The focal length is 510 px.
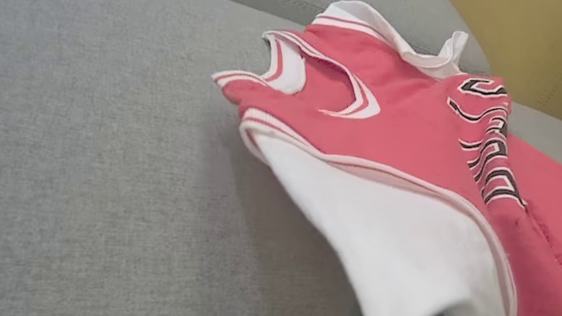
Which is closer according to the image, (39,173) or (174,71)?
(39,173)

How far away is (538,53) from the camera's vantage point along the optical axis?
0.693 metres

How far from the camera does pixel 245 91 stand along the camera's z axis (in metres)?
0.236

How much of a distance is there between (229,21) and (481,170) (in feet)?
0.661

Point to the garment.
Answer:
(433, 158)

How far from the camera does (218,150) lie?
25.0cm

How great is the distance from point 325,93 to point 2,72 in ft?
0.516

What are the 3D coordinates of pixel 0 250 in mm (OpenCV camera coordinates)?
(-88, 30, 178)

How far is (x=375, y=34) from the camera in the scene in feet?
1.342

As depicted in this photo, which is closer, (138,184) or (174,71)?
(138,184)

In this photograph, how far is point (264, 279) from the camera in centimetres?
20.2

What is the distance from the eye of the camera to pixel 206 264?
19.9cm

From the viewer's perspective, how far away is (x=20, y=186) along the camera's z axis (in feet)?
0.653

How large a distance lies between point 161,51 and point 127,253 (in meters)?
0.142

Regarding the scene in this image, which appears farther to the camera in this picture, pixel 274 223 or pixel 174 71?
pixel 174 71

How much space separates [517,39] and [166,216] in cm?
68.8

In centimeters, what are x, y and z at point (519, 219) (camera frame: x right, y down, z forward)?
(11.1, 2.8, 22.3)

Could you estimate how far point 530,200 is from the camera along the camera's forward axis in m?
0.302
